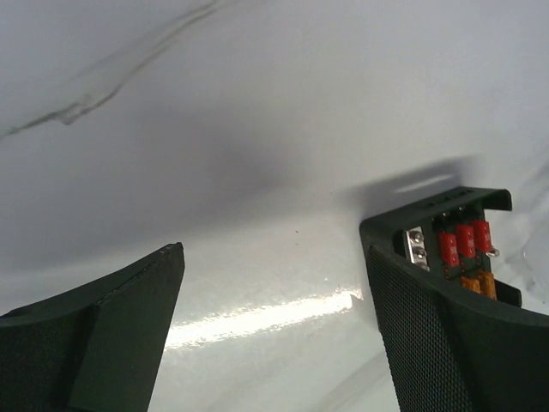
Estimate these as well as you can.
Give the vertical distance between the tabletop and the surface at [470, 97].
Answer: Its height is 0.0 cm.
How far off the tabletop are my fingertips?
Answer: I'd estimate 4.2 cm.
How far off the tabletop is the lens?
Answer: The camera is at 18.3 cm.
